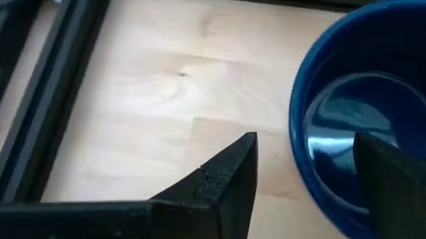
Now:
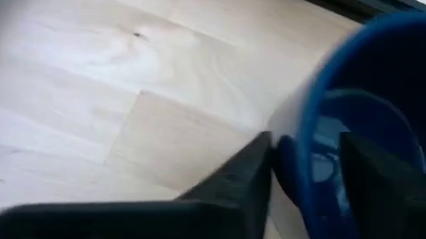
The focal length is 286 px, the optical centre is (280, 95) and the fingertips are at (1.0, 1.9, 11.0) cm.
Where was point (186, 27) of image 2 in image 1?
[218, 59]
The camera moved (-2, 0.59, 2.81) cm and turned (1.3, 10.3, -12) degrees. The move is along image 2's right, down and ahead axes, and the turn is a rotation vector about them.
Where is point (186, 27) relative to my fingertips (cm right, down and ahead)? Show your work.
Same point in image 1: (218, 59)
Lens distortion: small
Corrected for the turn = (218, 59) rotated by (-1.3, -10.3, 12) degrees = (171, 45)
Disparity in y = 45 - 27 = 18 px
Pixels from centre = 45 - 95 = -50 px
Depth = (focal length * move down - pixels from centre * move ahead) / disparity = (286 * 0.59 - (-50) * 2.81) / 18 = (168.74 - (-140.5)) / 18 = 309.24 / 18 = 17.2 cm
Right of the camera = (x - centre x) * depth / focal length = (186 - 280) * 17.2 / 286 = -5.7 cm
Down from the camera = (y - centre y) * depth / focal length = (27 - 95) * 17.2 / 286 = -4.1 cm
From the fingertips = (right, down, depth) - fingertips = (-5.7, -4.1, 17.2) - (1.0, 1.9, 11.0) = (-6.7, -6.0, 6.2) cm
If I closed now, would that point be between the fingertips? no
